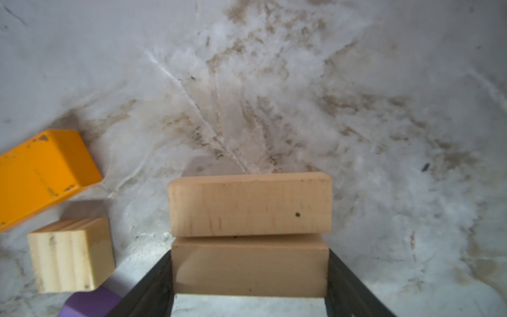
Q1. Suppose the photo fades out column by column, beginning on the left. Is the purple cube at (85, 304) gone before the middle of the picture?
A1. yes

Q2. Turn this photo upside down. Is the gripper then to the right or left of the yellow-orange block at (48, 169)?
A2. left

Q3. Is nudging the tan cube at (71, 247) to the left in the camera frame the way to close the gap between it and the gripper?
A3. no

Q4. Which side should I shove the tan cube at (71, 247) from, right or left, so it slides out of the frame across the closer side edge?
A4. right

